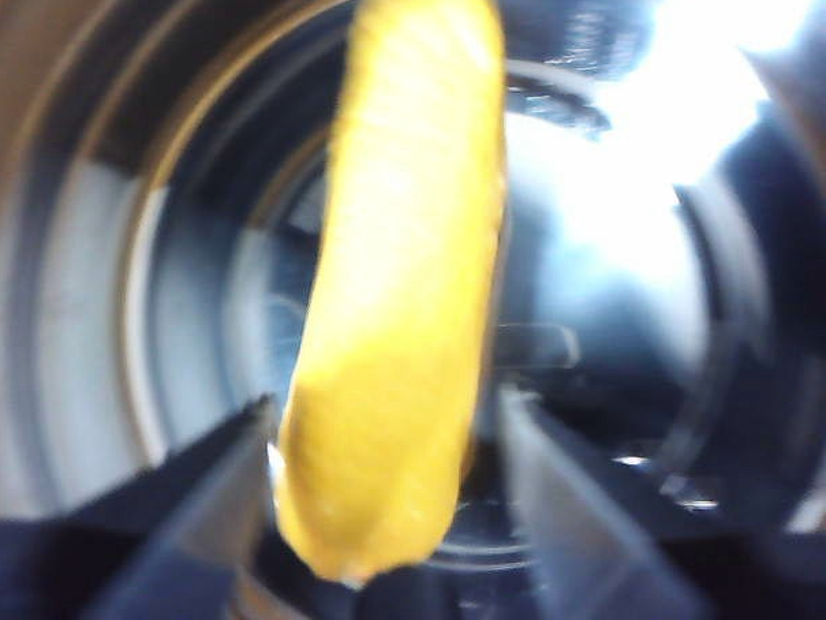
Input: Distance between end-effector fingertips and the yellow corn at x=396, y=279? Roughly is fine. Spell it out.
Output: Thirty millimetres
